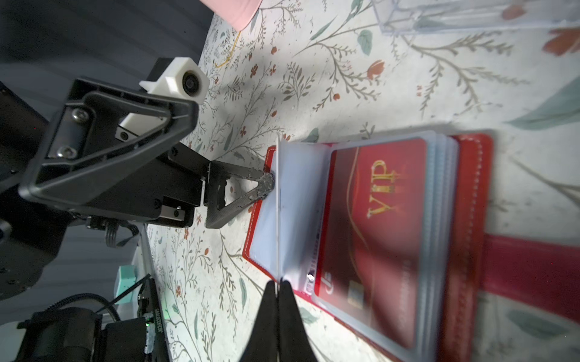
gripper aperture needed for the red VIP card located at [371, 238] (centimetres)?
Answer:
The red VIP card located at [371, 238]: about 5.1 cm.
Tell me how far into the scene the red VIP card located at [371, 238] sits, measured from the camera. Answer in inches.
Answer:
It's about 4.0 in away.
